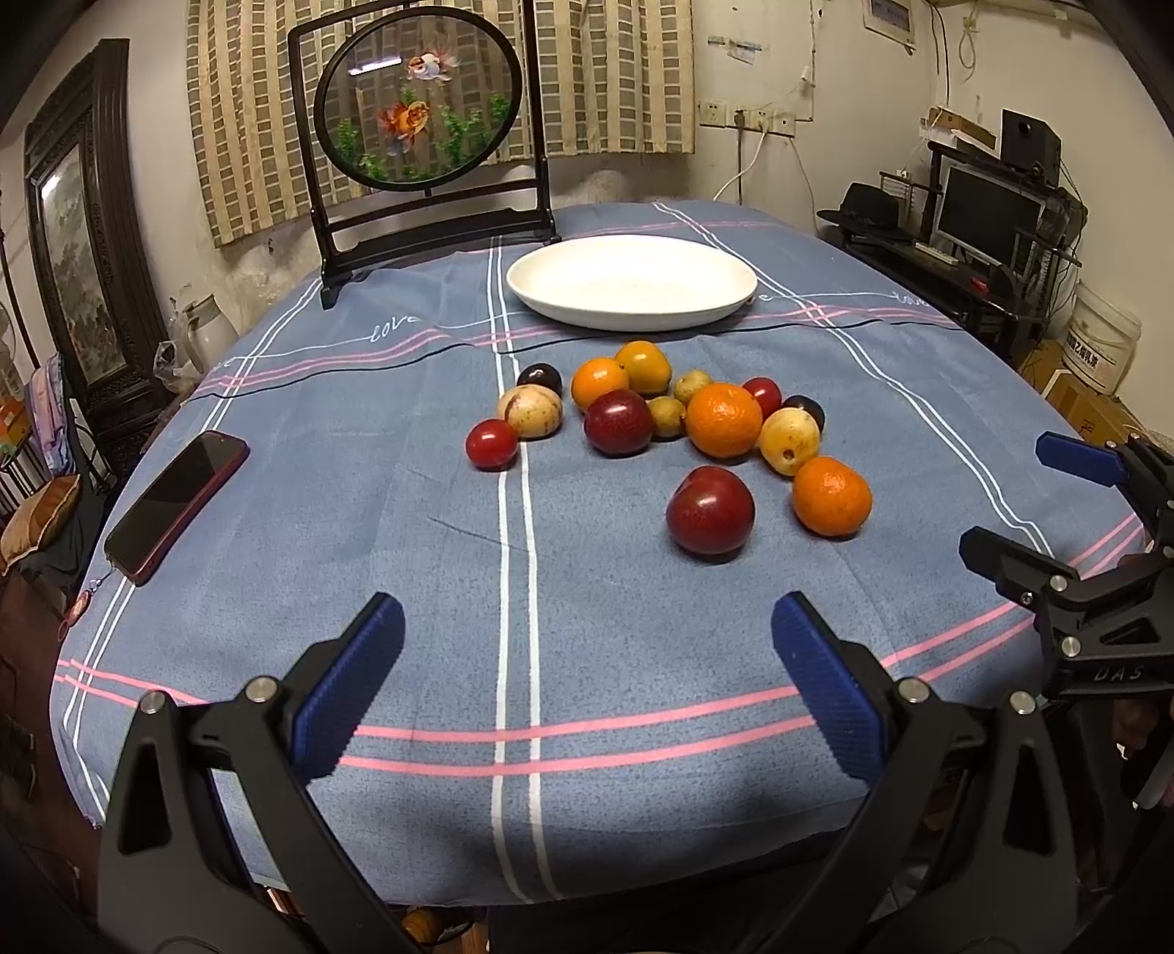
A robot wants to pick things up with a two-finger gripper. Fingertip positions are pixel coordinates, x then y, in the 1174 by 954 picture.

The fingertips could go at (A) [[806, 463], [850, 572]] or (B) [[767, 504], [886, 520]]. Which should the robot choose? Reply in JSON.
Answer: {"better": "B", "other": "blocked"}

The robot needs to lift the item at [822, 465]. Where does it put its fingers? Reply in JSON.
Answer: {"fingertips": [[778, 491], [877, 530]]}

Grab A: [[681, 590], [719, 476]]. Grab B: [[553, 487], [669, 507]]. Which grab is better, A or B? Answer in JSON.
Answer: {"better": "A", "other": "finger_hits_object"}

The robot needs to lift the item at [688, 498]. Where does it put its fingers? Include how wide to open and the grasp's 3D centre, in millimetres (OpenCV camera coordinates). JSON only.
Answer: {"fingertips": [[645, 517], [771, 536]], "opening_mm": 63, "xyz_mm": [58, 30, 210]}

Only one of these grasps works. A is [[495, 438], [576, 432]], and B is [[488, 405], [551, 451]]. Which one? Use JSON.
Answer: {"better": "B", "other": "finger_hits_object"}

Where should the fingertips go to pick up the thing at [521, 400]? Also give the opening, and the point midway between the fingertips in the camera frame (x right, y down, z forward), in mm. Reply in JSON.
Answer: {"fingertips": [[490, 401], [553, 459]], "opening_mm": 77, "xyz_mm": [-42, -24, 279]}

